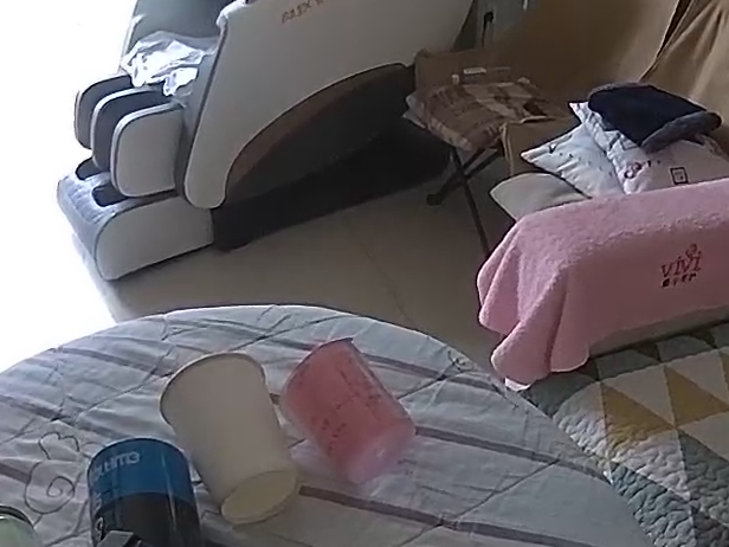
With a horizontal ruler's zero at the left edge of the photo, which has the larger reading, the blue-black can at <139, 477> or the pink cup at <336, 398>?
the pink cup

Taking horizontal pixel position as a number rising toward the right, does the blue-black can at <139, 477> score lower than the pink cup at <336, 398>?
yes

